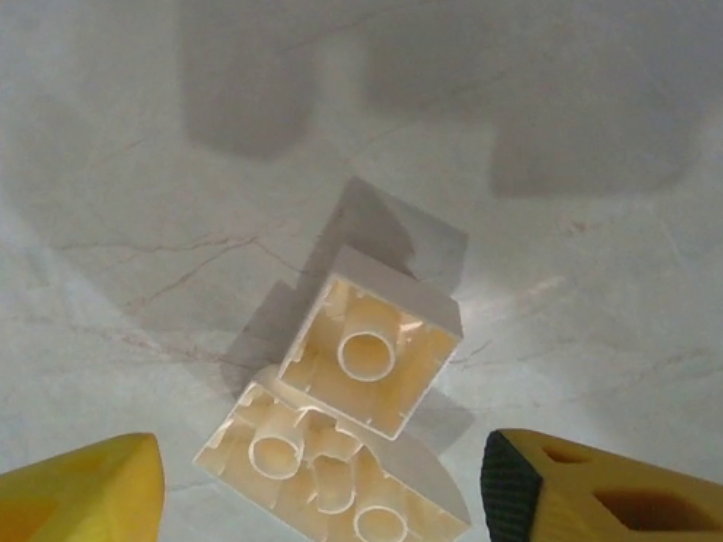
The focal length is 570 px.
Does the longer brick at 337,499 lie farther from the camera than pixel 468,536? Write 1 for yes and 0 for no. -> 0
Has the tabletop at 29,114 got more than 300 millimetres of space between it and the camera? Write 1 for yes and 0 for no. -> 0
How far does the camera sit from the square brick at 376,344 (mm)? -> 132 millimetres.
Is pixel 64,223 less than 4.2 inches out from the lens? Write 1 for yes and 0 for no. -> 0
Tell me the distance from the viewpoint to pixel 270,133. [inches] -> 5.3 inches.
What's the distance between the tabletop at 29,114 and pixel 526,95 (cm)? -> 12.1 centimetres.
